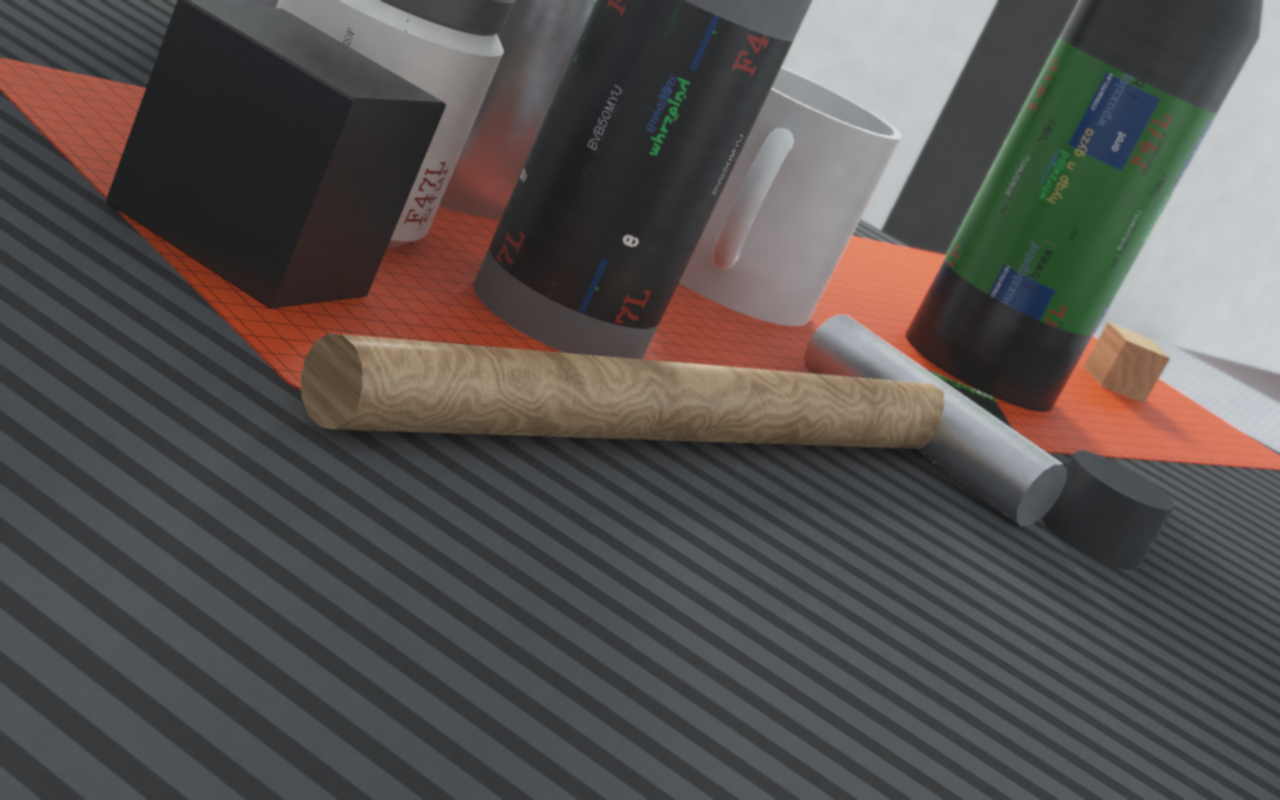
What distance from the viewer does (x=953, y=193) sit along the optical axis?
2961 millimetres

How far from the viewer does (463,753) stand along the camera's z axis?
0.370 metres

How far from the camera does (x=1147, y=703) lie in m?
0.561

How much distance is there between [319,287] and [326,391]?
87mm

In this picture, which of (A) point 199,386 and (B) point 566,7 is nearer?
(A) point 199,386

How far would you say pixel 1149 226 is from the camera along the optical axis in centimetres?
81.0

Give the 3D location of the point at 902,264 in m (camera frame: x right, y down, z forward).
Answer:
(0.143, -0.074, 1.003)

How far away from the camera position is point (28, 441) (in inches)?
16.09

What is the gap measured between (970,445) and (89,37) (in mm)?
374

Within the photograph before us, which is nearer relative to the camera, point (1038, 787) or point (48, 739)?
point (48, 739)

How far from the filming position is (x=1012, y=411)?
32.03 inches

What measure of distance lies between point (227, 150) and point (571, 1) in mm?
198

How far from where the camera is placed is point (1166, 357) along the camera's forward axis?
0.939m

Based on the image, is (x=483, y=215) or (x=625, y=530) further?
(x=483, y=215)

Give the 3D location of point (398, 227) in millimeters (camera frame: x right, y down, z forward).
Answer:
(-82, -59, 629)

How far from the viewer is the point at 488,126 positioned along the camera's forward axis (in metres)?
0.707

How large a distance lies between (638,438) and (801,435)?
7.7cm

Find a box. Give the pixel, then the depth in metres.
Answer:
(273,153), 0.533 metres

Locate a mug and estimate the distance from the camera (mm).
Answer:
(791,202), 750 mm
